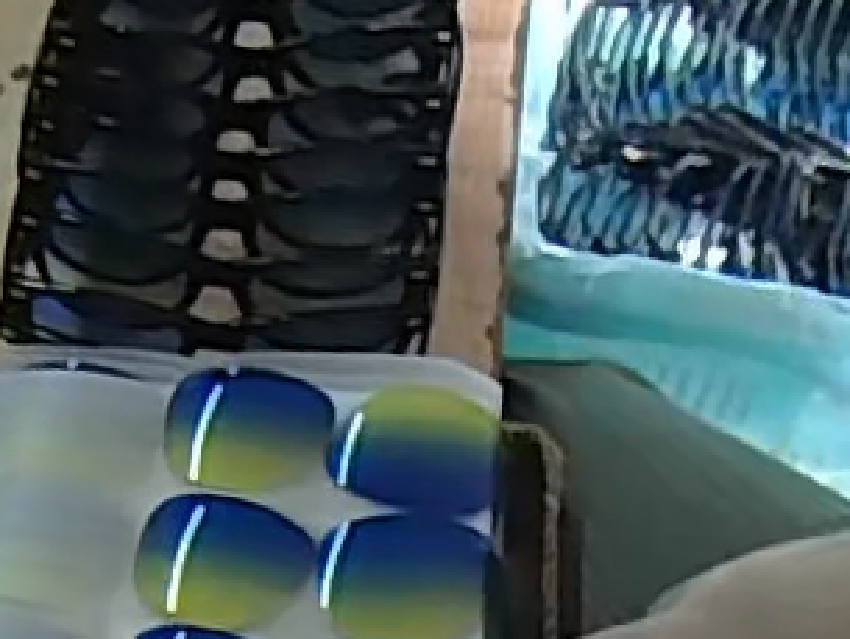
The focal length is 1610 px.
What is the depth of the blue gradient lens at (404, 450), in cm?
48.8
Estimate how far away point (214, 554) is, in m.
0.48
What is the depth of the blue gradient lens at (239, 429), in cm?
50.1
